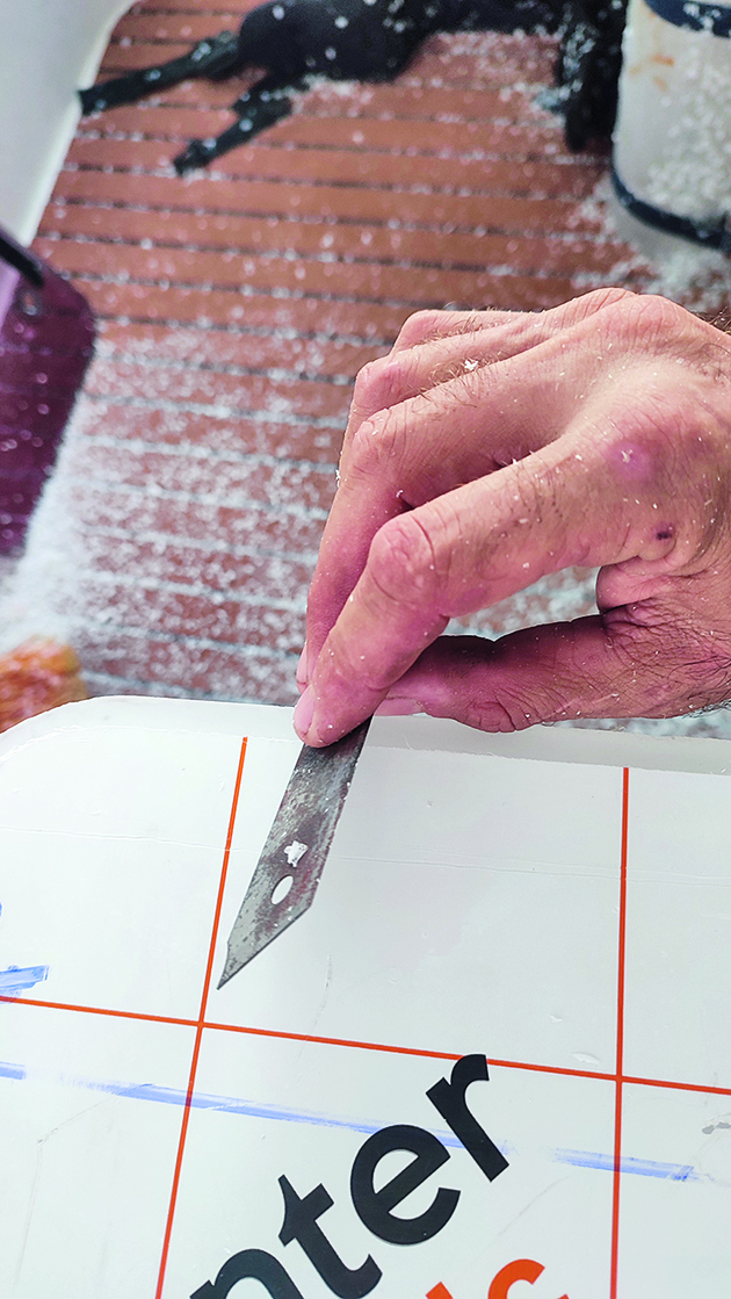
Operator: what is distance of the metal blade seen at (x=294, y=849) to the camera
In centimetres, please. Just the number.
Robot: 33.9
Operator: How far off is the point at (x=469, y=846) from whoever took this picture, in centimetres? Just the number.
Robot: 35.3
Operator: Give the depth of the point at (x=612, y=993) relative to the camera. In centimetres, please. Just the number.
Robot: 33.6
Operator: Camera-to-point at (x=707, y=793) range, in centimetres? Just the number.
Robot: 35.5
Operator: Tell me the distance from the camera to the point at (x=405, y=878). In centimetres, please. Just the number.
Robot: 35.1
